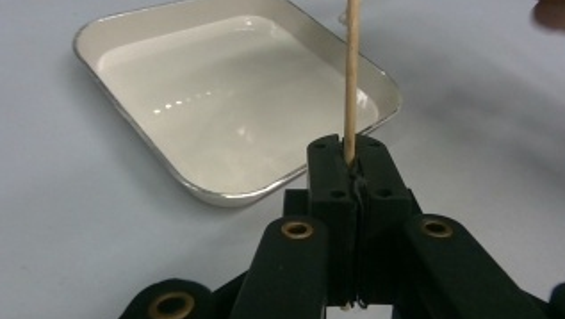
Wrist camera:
(1) Depth reading at the spot at (x=523, y=29)? (Unit: centimeters) No need to be exact.
Solution: 37 centimeters.
(2) How far is the spot at (x=346, y=232) from me, looking through this camera? (Unit: centimeters) No need to be exact.
Solution: 8 centimeters.
(3) Is the camera closer to the spot at (x=207, y=59) than to the spot at (x=385, y=184)? Return a boolean.
Solution: False
(4) What's the camera's distance to the spot at (x=368, y=291)? (Unit: centimeters) No need to be exact.
Solution: 8 centimeters.
(5) Seen from the camera, which is farther off, the spot at (x=161, y=120) or the spot at (x=291, y=205)?
Solution: The spot at (x=161, y=120).
